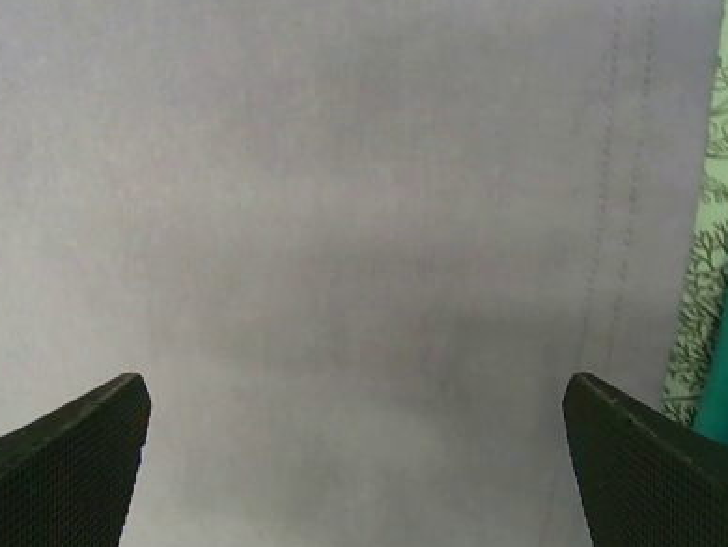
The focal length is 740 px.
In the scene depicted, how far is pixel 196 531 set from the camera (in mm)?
215

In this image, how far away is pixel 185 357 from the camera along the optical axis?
0.647 ft

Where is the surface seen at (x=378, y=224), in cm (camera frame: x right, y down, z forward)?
(0.3, -1.1, 17.3)

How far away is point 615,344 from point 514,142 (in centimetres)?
5.2

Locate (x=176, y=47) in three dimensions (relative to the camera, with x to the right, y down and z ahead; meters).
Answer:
(-0.044, -0.053, 0.172)

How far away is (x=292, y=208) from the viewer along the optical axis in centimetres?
17.7

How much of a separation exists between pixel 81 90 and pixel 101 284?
51mm

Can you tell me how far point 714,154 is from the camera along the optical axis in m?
0.151

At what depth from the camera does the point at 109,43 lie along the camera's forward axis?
0.176 metres

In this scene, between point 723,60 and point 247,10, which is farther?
point 247,10

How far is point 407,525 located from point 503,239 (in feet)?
0.273

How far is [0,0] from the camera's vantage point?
0.180 meters

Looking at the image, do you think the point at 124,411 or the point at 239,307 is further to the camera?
the point at 239,307

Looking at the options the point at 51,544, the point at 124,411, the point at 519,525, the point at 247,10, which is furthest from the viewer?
the point at 519,525

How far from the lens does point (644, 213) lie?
15.7 cm

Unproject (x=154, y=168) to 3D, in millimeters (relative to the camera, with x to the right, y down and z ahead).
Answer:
(-52, -26, 183)

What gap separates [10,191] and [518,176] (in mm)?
133

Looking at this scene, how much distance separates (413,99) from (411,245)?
0.109ft

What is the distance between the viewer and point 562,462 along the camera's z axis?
17.9 cm

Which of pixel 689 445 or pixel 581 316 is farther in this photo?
pixel 581 316

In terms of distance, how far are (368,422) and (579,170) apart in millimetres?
82

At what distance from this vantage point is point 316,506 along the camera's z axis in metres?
0.201

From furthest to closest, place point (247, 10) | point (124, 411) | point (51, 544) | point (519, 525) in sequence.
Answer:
point (519, 525) > point (247, 10) > point (124, 411) > point (51, 544)
